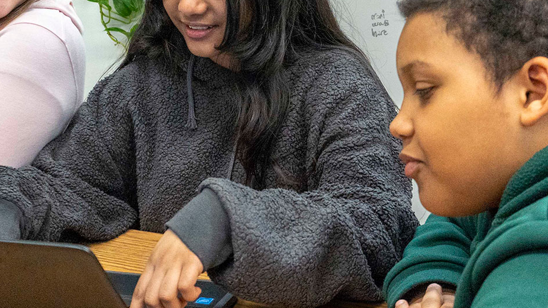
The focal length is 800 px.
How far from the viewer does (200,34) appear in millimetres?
1087

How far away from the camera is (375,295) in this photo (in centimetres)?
86

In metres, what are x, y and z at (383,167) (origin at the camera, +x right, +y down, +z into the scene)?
(0.13, 0.02, 0.94)

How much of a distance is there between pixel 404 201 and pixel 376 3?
1.37 metres

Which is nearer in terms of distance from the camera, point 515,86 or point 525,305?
point 525,305

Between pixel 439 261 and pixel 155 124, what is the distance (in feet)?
1.66

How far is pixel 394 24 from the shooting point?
2200 mm

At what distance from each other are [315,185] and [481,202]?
42 cm

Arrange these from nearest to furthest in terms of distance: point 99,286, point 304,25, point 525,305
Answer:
point 525,305 < point 99,286 < point 304,25

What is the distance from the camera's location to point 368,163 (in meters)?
0.94

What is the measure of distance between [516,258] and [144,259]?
59 centimetres

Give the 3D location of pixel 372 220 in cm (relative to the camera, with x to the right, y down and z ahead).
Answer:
(11, 7, 88)

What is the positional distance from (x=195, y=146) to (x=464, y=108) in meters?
0.58

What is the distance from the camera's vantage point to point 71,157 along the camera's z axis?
113 cm

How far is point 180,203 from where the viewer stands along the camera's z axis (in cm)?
112

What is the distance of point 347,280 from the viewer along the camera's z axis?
0.82 m

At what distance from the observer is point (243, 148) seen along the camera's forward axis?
109 cm

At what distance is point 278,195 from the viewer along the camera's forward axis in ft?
2.71

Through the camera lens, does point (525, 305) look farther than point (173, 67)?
No

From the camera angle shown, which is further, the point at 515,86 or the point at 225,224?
the point at 225,224

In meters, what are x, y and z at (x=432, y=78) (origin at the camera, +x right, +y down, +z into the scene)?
(0.12, -0.06, 0.62)

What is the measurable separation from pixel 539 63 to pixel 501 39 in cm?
3

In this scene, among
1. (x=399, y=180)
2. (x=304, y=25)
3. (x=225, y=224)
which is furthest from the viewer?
(x=304, y=25)
